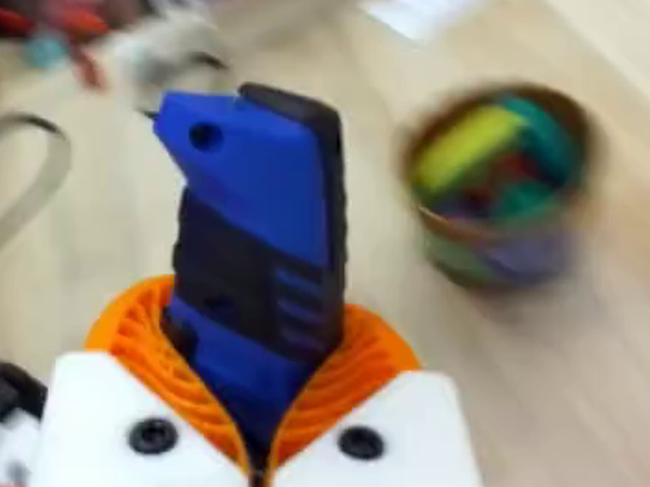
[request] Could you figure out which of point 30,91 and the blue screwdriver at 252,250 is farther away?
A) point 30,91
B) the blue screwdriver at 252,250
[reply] A
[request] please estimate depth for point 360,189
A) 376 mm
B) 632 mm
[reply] B
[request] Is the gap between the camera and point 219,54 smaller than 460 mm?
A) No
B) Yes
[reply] A
